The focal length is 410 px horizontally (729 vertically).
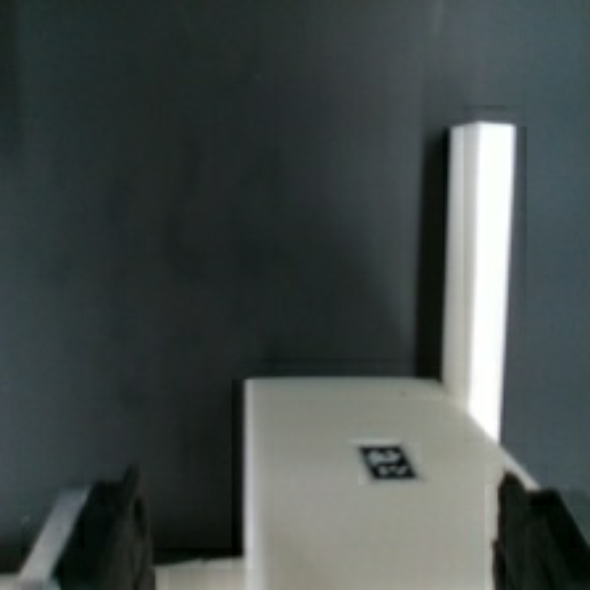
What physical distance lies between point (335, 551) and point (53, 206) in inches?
7.08

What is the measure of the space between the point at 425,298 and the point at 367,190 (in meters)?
0.054

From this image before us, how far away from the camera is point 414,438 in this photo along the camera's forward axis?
0.205 metres

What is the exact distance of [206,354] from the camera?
242 mm

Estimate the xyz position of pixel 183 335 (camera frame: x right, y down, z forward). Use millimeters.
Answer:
(-67, 15, 239)

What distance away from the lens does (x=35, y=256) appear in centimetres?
22.3

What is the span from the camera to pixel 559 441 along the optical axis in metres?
0.284

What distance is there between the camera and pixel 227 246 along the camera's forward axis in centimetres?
23.8

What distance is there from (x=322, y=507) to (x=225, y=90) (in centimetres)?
13.9

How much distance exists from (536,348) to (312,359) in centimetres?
14.9

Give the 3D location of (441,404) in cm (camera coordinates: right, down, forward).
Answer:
(8.1, 3.7, 23.8)

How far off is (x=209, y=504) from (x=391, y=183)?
0.505 ft

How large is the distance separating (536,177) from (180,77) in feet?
0.718

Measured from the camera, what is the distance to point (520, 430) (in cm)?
27.8

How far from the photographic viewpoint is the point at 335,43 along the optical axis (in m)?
0.238

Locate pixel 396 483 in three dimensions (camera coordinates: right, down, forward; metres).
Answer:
(0.041, 0.046, 0.176)

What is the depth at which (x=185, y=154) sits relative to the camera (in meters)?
0.230

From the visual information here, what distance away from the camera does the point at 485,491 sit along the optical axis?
178mm
